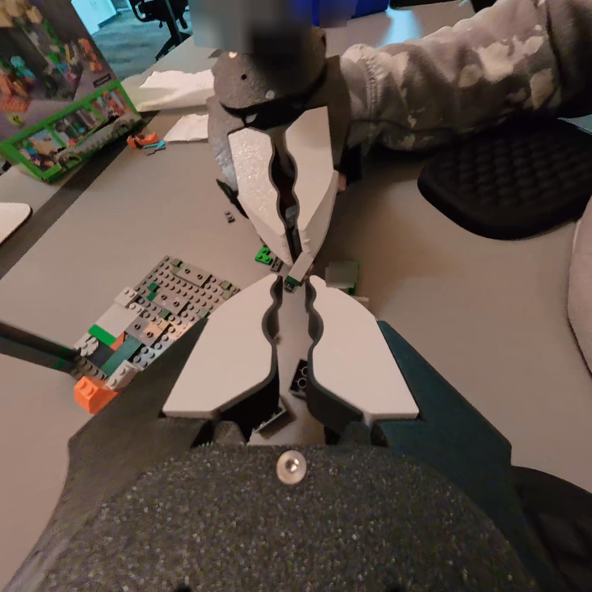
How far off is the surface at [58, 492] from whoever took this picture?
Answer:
16.2 centimetres, roughly.
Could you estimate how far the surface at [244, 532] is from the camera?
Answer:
Its depth is about 4.1 centimetres.
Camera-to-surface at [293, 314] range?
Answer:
I'd say 20.9 centimetres.
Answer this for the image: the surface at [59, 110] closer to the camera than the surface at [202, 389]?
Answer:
No
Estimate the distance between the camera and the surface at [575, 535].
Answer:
Estimated at 11.2 centimetres.
